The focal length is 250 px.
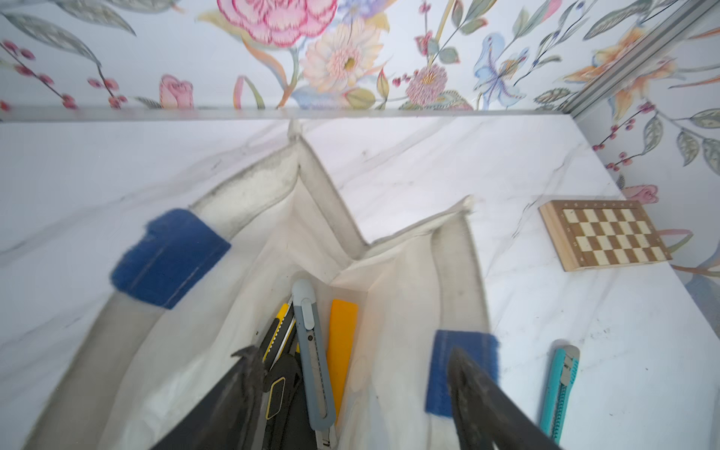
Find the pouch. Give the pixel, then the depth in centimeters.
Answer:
(460, 253), 14.7 centimeters

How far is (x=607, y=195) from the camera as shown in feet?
1.841

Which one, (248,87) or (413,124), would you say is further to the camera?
(413,124)

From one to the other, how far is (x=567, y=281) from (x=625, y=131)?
0.432 m

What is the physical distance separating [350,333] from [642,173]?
757 mm

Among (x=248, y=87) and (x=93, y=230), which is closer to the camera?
(x=93, y=230)

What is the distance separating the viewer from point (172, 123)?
0.381 m

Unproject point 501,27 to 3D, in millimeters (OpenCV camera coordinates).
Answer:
(262, -324, 454)

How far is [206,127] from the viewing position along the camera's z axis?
0.392 metres

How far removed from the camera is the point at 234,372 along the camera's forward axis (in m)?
0.080

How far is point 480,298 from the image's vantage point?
137 millimetres

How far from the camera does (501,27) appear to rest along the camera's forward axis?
0.456 metres

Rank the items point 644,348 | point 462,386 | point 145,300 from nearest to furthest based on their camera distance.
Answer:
point 462,386 < point 145,300 < point 644,348

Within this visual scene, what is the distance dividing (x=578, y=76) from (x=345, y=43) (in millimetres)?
594

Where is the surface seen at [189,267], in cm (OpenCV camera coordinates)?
(-7.8, 2.1, 11.7)

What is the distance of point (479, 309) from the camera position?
13.6cm

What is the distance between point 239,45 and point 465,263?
0.404 meters

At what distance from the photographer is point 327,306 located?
0.328 m
